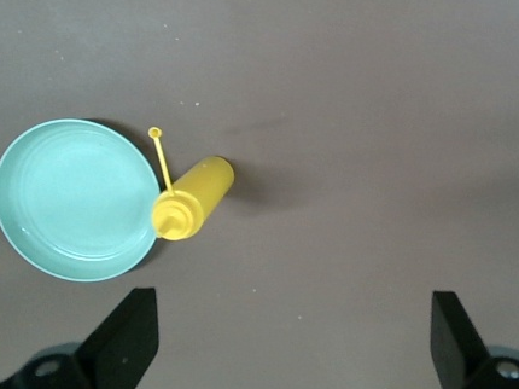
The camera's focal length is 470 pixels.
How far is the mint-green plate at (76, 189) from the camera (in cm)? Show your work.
Real span ≈ 19.7 cm
Opposite edges: (76, 120), (76, 280)
Apparent span = 280 − 120 = 160 px
Distance = focal length × real span / apparent span = 470 × 19.7 / 160 = 57.9 cm
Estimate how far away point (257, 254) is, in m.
0.576
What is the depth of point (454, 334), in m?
0.120
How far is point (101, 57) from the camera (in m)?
0.538
